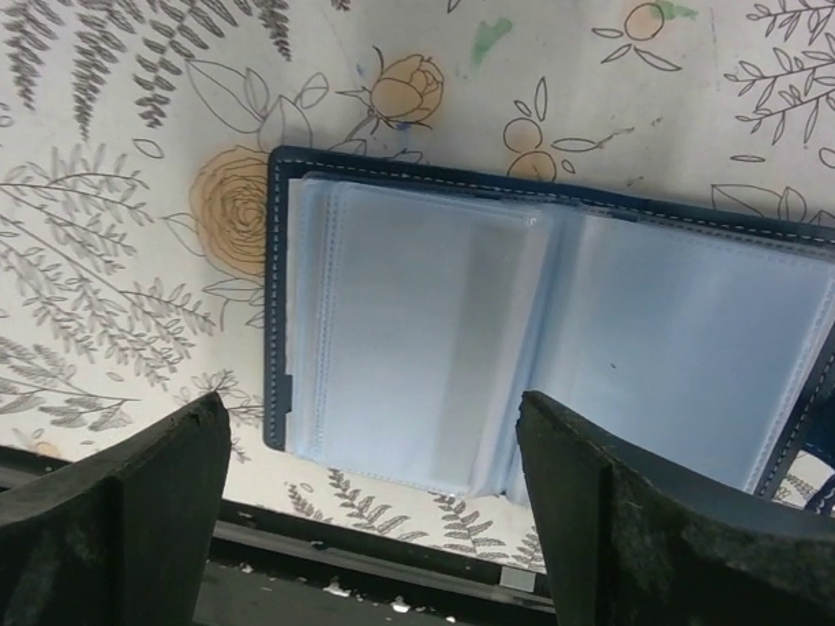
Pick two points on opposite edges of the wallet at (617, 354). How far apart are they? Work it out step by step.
True size: about 15.7 cm
Edges: (266, 306), (834, 385)
Size in the image = sqrt((834 - 266)^2 + (385 - 306)^2) = 573 px
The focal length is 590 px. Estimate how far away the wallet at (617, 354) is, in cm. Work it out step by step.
Depth = focal length * true size / size in the image = 590 * 15.7 / 573 = 16.2 cm
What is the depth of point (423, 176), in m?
0.16
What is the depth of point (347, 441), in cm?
18.9
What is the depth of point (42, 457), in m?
0.24
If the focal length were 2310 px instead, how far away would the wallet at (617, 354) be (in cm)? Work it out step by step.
Depth = focal length * true size / size in the image = 2310 * 15.7 / 573 = 63.3 cm
